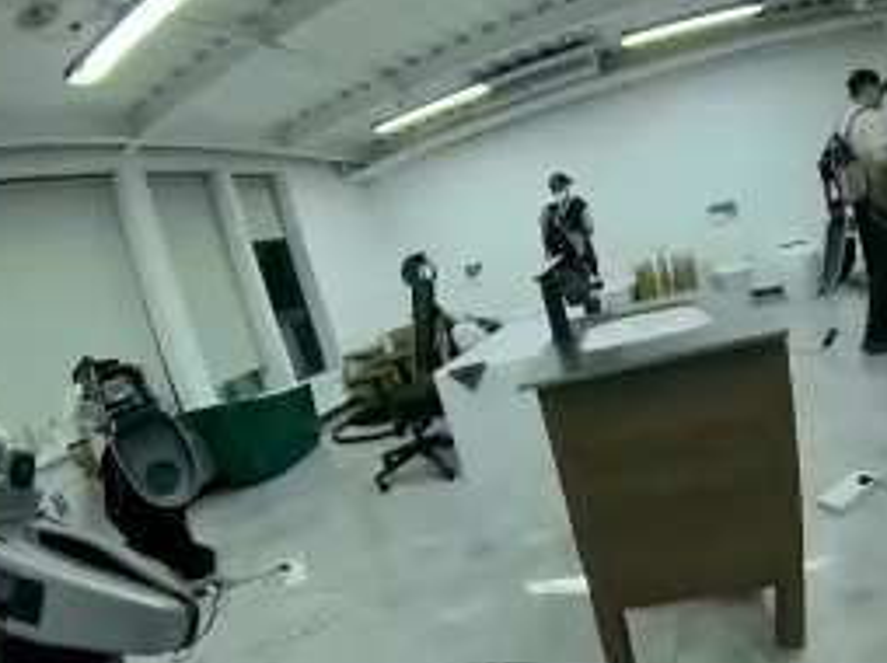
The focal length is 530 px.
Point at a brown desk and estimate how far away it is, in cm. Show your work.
Location: (675, 462)
Edges: (565, 496), (801, 468)
Span in pixels = √((801 − 565)² + (496 − 468)²) = 238 px
True span ≈ 45.9 cm
Distance from the camera = focal length × true span / span in pixels = 530 × 45.9 / 238 = 102.2 cm
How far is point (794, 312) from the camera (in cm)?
406.0
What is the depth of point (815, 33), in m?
3.86
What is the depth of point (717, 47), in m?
4.16
